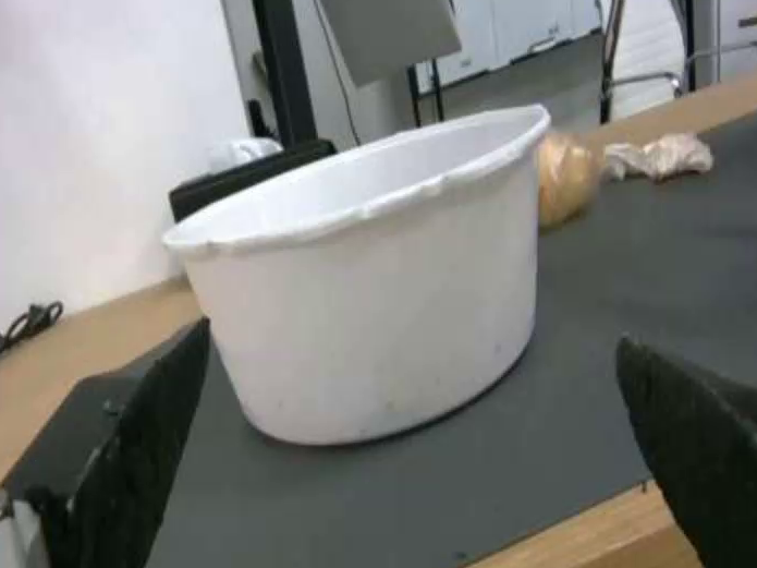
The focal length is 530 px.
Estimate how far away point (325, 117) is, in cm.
287.0
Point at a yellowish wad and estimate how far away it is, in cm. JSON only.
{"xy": [565, 177], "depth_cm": 45.6}
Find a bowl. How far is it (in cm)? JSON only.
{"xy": [371, 274], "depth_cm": 23.3}
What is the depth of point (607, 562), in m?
0.195
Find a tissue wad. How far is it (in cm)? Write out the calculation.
Position in the image: (660, 158)
Edges: (655, 139), (661, 179)
Span in the image = √((661 - 655)² + (179 - 139)²) = 40 px
Actual span ≈ 3.6 cm
Depth = focal length · actual span / span in the image = 530 · 3.6 / 40 = 47.7 cm
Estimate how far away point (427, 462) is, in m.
0.253
